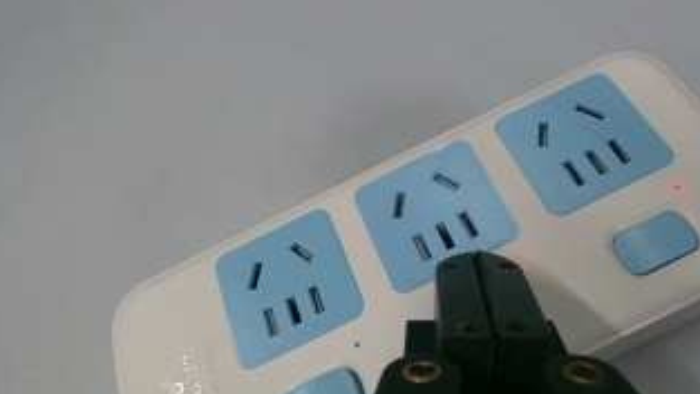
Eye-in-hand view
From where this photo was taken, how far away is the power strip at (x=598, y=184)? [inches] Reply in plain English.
The distance from the camera to the power strip at (x=598, y=184) is 5 inches.
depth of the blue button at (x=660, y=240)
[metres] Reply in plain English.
The blue button at (x=660, y=240) sits 0.11 metres from the camera.
